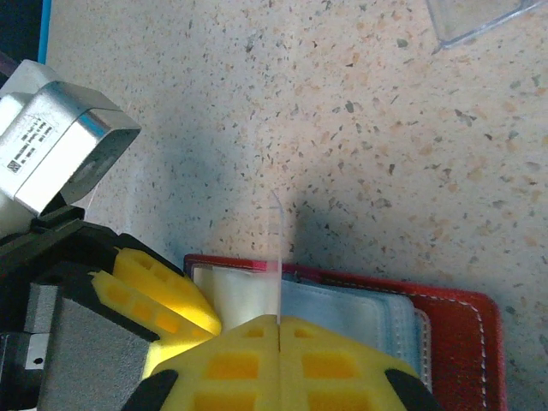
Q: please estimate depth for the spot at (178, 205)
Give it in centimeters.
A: Depth: 20.7 cm.
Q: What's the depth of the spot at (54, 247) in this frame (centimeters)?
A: It's roughly 13.7 cm from the lens.
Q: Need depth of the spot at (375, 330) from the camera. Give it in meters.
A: The depth is 0.097 m.
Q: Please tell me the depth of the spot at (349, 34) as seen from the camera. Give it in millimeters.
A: 126 mm.
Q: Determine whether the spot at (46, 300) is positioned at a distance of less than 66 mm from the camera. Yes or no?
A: no
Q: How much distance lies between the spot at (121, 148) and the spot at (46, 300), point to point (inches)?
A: Roughly 2.5 in.
